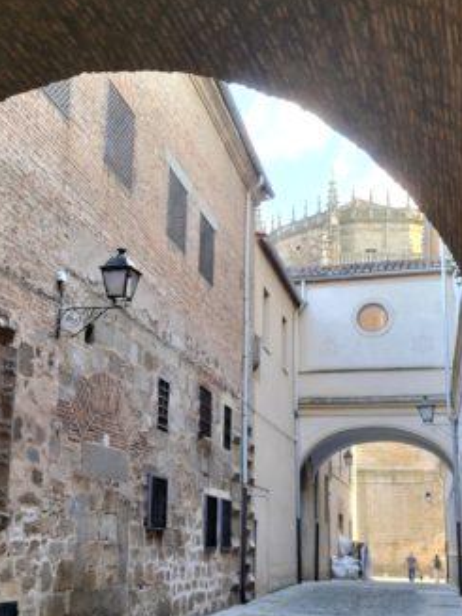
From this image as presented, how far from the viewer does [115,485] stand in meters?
9.00

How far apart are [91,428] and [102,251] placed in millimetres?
1962

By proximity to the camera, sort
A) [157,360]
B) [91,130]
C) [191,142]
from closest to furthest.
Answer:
[91,130] < [157,360] < [191,142]

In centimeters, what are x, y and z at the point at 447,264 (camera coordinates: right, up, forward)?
(520, 101, 2048)

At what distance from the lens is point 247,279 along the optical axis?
16.3 m

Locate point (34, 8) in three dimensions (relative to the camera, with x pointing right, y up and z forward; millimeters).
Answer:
(-853, 1294, 3633)

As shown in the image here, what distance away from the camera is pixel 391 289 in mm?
22168

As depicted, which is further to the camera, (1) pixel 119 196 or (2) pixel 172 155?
(2) pixel 172 155

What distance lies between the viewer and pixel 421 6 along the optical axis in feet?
9.01

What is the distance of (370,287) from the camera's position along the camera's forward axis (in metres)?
22.3

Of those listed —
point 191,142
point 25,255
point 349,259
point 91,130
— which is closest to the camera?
point 25,255

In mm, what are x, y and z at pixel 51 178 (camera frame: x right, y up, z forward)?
(-1710, 1234, 7872)

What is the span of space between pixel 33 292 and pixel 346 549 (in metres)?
25.2

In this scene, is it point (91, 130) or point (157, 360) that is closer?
point (91, 130)

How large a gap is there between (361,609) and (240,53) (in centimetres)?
1269

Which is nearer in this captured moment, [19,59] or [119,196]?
[19,59]

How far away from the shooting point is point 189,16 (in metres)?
3.59

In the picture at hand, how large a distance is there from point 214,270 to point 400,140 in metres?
10.3

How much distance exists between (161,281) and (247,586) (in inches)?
266

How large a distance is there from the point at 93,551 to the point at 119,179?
4.25 metres

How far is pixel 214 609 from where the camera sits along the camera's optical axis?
1276cm

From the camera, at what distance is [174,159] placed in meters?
12.0

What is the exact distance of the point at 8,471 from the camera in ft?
21.6
